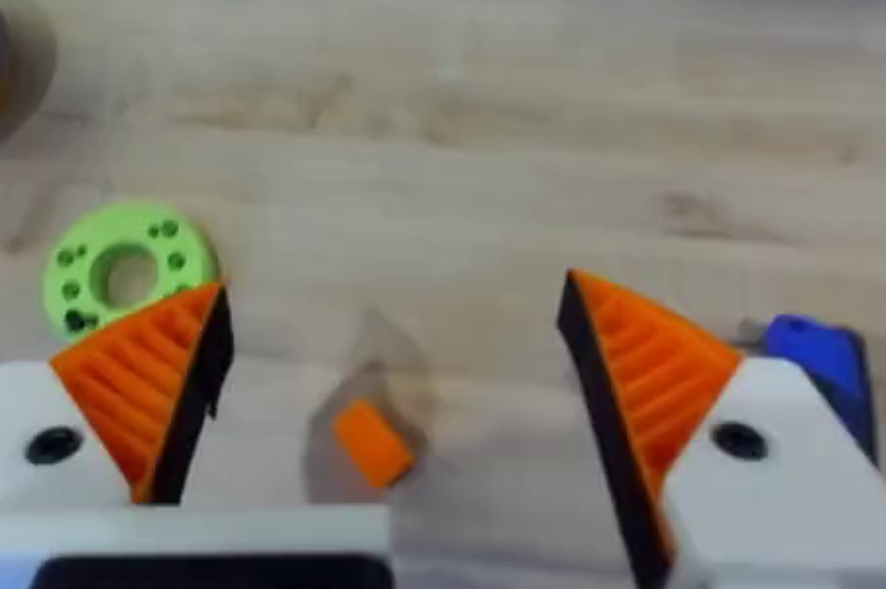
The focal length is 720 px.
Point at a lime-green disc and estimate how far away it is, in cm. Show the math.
Pixel: (132, 226)
Edges: (44, 294), (195, 228)
Apparent size = sqrt((195 - 44)**2 + (294 - 228)**2) = 165 px
Actual size ~ 8.6 cm
Distance from the camera = focal length * actual size / apparent size = 720 * 8.6 / 165 = 37.5 cm
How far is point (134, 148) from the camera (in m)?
0.43
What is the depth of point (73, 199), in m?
0.42
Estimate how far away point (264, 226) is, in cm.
40.9
